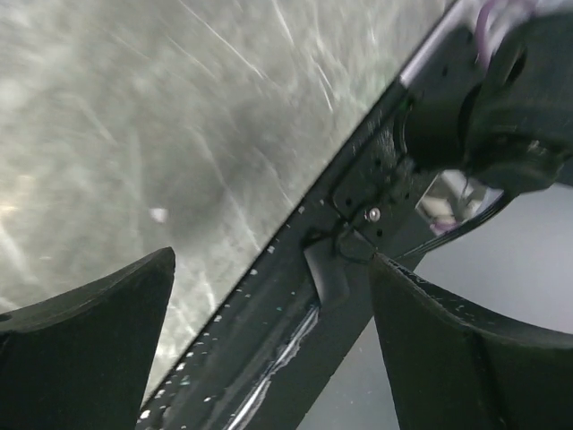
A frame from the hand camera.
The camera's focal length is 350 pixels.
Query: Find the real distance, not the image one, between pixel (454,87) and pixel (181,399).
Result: 33.0 centimeters
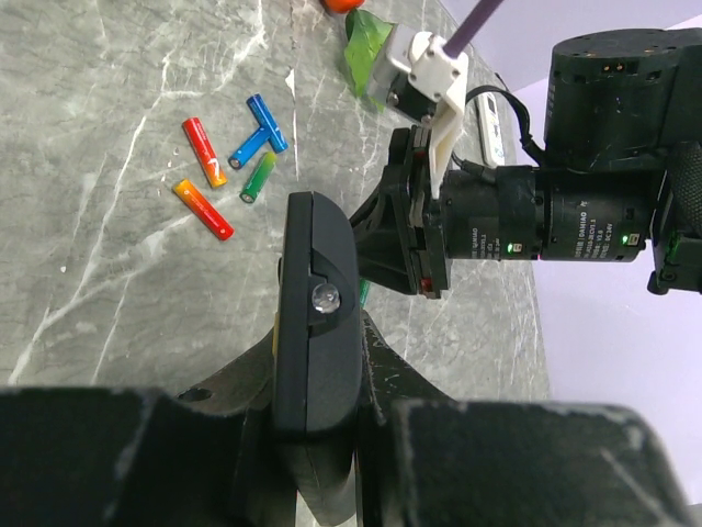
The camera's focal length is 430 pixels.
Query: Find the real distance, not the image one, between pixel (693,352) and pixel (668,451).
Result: 16.0 centimeters
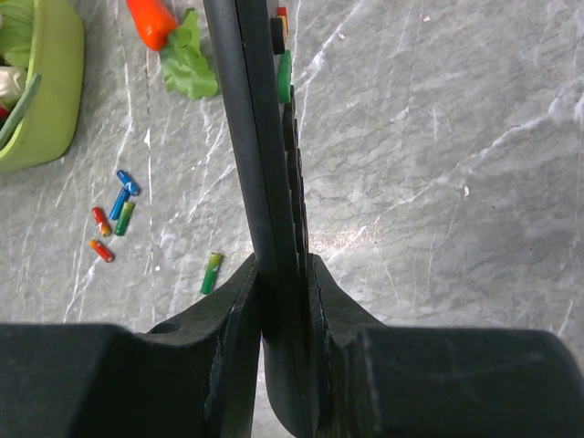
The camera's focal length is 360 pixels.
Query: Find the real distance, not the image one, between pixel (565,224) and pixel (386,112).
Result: 15.8 centimeters
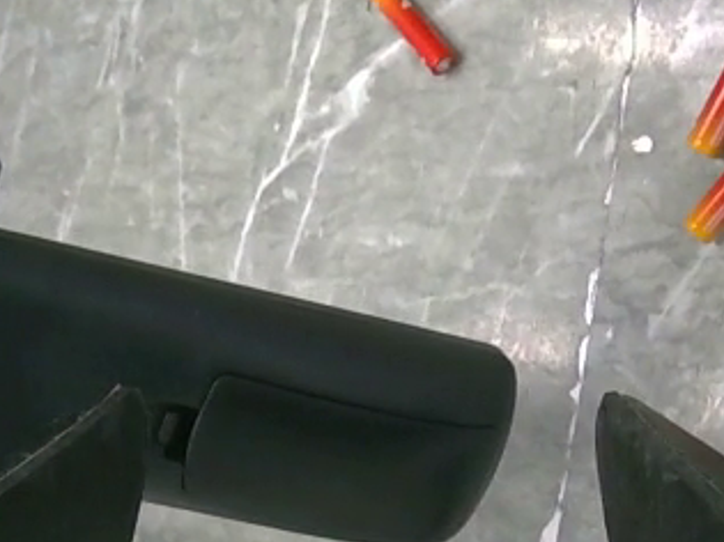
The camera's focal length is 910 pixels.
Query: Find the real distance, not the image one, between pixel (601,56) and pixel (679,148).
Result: 4.0 centimeters
